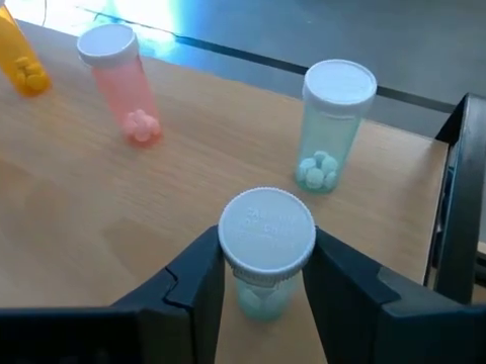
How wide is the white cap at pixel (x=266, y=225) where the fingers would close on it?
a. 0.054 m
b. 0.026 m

b. 0.026 m

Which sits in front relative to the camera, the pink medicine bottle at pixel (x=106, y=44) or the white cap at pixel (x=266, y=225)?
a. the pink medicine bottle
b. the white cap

b. the white cap

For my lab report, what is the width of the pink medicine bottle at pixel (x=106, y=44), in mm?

24 mm

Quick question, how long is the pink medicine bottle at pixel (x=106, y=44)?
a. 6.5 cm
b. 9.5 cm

a. 6.5 cm

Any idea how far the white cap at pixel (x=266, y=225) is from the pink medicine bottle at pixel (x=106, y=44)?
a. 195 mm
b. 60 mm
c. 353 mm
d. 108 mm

d. 108 mm

